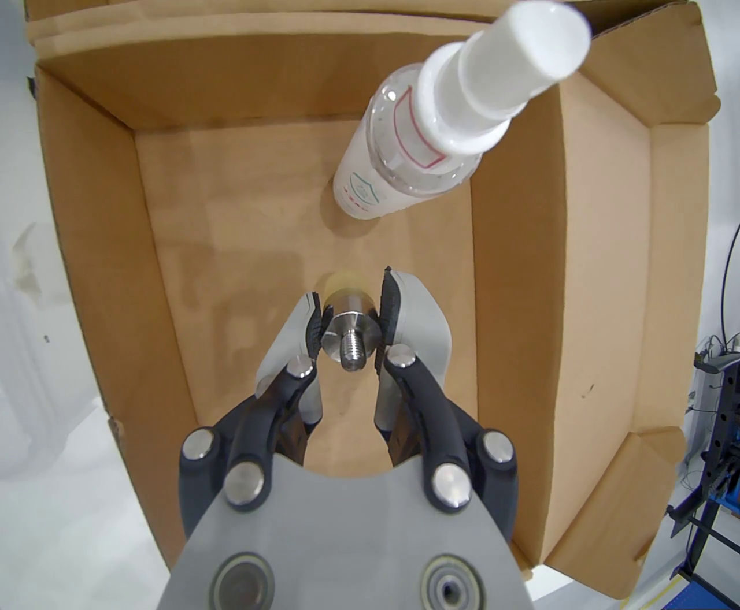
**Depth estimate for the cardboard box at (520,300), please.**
Approximately 17.1 cm.

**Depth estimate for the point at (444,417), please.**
Approximately 7.1 cm.

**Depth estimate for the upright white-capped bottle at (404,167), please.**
Approximately 8.3 cm.

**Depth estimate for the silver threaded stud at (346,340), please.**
Approximately 10.7 cm.

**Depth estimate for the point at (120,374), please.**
Approximately 11.7 cm.

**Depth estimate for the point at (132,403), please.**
Approximately 12.1 cm.

